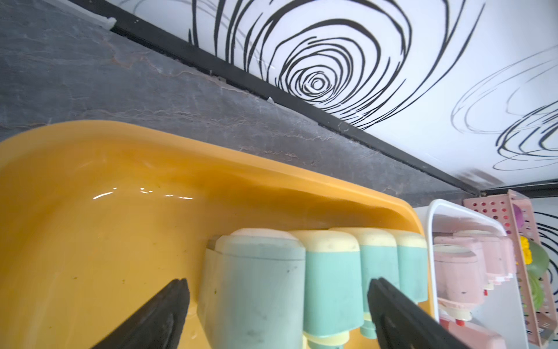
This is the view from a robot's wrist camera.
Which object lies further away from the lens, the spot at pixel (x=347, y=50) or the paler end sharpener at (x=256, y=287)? the spot at pixel (x=347, y=50)
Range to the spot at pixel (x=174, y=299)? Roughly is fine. 9cm
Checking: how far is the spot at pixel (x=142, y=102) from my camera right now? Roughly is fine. 17cm
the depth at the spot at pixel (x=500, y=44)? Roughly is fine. 21cm
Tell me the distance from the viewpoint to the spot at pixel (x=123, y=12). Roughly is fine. 19cm
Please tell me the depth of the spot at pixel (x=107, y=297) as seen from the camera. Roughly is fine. 13cm
